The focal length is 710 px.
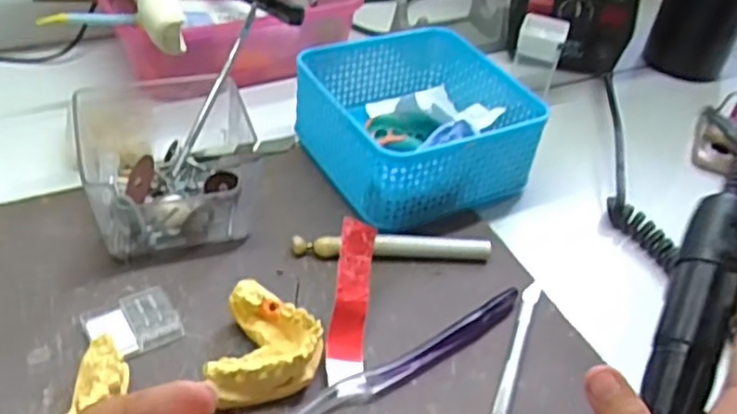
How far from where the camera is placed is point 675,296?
0.299 m

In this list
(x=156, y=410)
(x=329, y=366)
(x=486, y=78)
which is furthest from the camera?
(x=486, y=78)

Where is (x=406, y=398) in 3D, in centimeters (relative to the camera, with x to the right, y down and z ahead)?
(1.9, 9.6, 35.9)

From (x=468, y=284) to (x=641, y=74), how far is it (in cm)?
32.9

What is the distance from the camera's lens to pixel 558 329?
0.399 metres

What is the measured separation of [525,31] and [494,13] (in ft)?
0.274

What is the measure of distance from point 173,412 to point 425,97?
1.322 feet

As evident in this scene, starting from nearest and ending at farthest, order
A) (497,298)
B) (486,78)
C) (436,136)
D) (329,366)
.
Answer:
(329,366)
(497,298)
(436,136)
(486,78)

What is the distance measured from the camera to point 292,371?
1.122ft

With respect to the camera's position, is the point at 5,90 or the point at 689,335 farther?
the point at 5,90

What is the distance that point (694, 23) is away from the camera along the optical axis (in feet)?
1.976

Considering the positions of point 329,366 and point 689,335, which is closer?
point 689,335

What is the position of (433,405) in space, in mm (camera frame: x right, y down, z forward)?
(33, 99, 357)

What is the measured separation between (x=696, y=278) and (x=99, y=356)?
27.0 centimetres

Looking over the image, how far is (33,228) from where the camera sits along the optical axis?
0.417 meters

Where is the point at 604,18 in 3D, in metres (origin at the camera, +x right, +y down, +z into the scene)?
(0.188, -0.150, 0.568)

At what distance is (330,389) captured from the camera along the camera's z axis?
0.352m

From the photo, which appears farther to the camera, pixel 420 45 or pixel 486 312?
pixel 420 45

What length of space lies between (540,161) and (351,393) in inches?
11.39

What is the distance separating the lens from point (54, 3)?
533 mm

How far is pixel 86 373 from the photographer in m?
0.336

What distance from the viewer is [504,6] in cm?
61.8

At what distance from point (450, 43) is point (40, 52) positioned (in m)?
0.315
